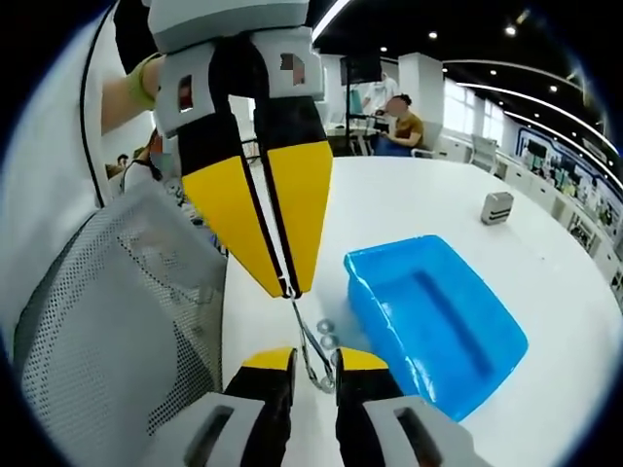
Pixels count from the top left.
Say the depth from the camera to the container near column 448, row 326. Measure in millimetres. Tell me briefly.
About 166 millimeters from the camera.
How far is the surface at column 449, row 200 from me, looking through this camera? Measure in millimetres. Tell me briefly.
I'd estimate 406 millimeters.
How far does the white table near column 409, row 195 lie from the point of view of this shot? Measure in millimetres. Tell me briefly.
It's 422 millimeters away.
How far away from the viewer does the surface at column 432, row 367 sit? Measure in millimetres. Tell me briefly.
It's 136 millimeters away.
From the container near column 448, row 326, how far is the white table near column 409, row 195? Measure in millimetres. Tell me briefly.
Around 335 millimeters, point to point.
